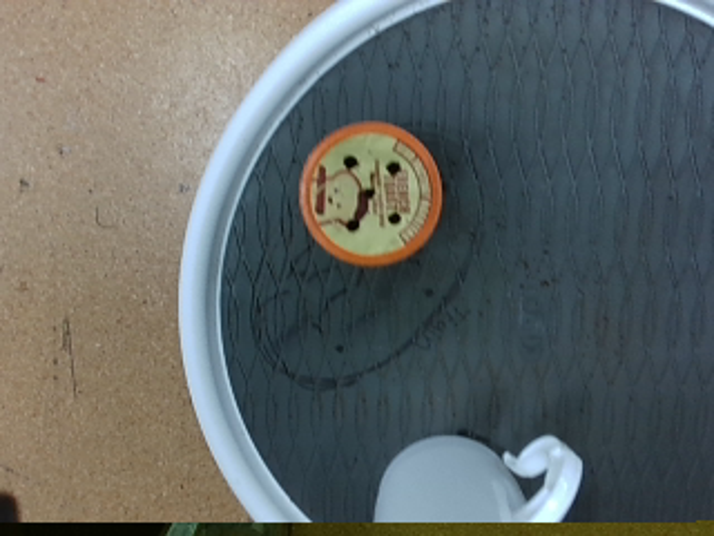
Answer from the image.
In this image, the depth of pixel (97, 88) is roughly 17.9 in.
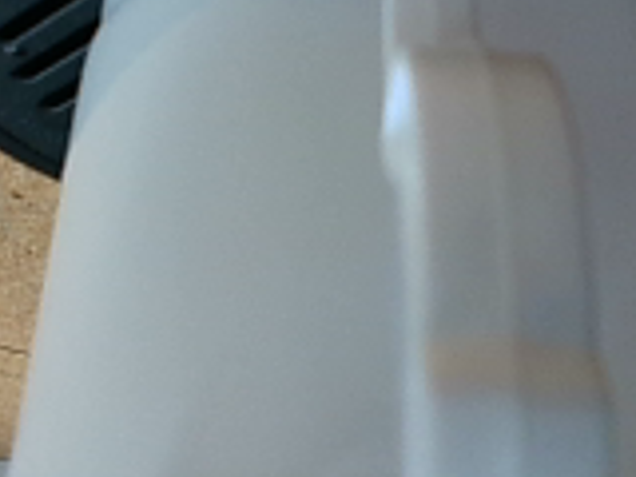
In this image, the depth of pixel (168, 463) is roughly 3.3 in.
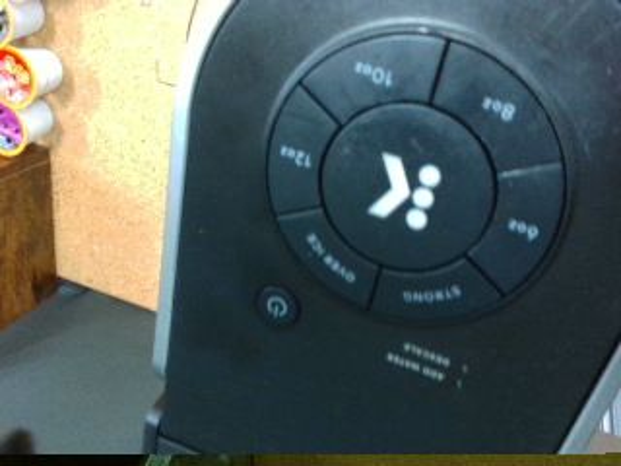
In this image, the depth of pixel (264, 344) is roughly 6.4 in.
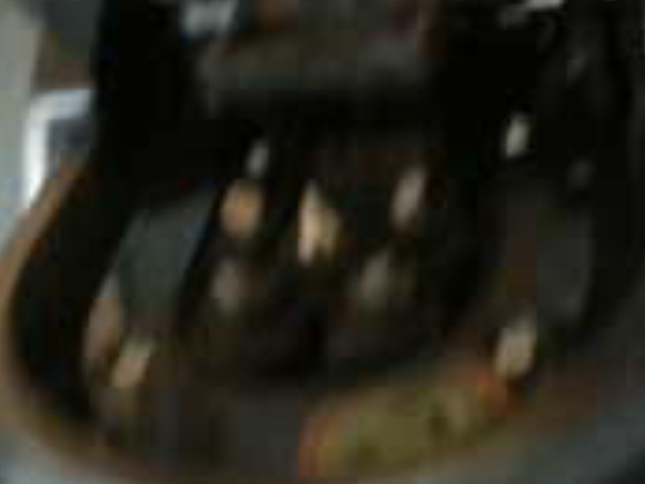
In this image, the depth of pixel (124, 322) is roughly 6.0 in.
